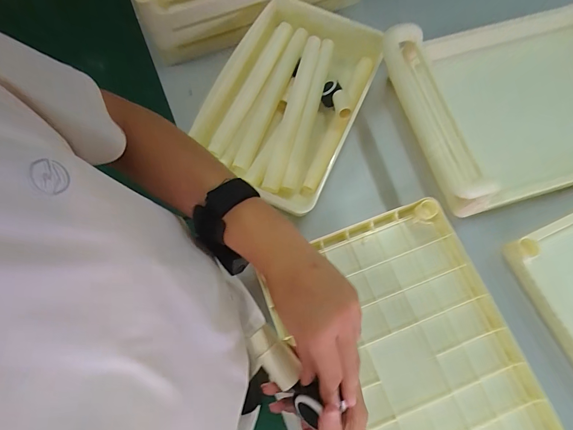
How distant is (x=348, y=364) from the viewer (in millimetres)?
279

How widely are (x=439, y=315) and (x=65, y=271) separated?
21.19 inches

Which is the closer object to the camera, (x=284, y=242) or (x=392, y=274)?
(x=284, y=242)

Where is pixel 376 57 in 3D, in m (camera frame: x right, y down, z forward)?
(0.174, -0.305, 0.654)

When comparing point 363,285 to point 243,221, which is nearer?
point 243,221

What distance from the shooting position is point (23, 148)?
0.547ft

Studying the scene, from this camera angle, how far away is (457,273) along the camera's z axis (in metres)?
0.567

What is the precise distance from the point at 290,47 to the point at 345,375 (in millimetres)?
607

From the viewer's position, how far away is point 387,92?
69.2cm

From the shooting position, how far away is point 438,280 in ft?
1.853

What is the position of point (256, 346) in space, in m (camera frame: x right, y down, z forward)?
(-0.029, 0.128, 0.329)

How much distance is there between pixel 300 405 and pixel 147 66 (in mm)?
729

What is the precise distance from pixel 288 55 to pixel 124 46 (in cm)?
38.0

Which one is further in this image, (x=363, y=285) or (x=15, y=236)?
(x=363, y=285)

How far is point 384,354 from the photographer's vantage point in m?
0.529

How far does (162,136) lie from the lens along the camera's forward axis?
33.7cm

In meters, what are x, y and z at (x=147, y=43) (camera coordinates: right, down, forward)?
(-0.319, -0.395, 0.780)

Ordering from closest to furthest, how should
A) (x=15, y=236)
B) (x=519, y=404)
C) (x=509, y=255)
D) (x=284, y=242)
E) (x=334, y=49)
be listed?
(x=15, y=236) < (x=284, y=242) < (x=519, y=404) < (x=509, y=255) < (x=334, y=49)

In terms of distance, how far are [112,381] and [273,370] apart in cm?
18.4

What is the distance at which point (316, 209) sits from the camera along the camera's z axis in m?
0.648

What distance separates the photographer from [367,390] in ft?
1.683

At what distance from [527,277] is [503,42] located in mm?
442

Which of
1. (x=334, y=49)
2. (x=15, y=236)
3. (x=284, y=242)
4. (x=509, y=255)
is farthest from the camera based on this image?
(x=334, y=49)
